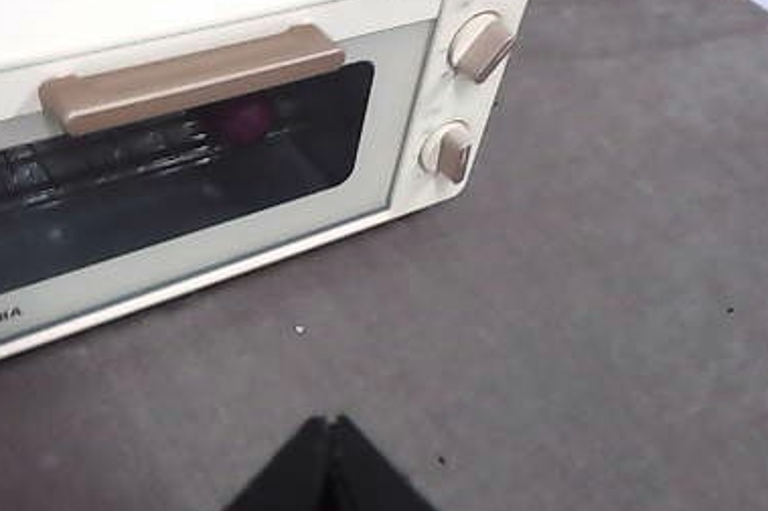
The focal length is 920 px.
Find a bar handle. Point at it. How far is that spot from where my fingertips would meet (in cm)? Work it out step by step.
Where the fingertips would meet: pixel (334, 483), depth ~ 12.3 cm
Bar handle: pixel (130, 94), depth ~ 37.8 cm
Ahead = object depth - fingertip depth = 37.8 - 12.3 = 25.5 cm
Right of the fingertips ~ -8.2 cm
Down from the fingertips ~ -9.9 cm
Total distance = sqrt(ahead**2 + right**2 + down**2) = sqrt(25.5**2 + (-8.2)**2 + (-9.9)**2) = 28.6 cm
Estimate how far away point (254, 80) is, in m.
0.404
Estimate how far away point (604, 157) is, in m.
0.715
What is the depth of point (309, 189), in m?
0.531
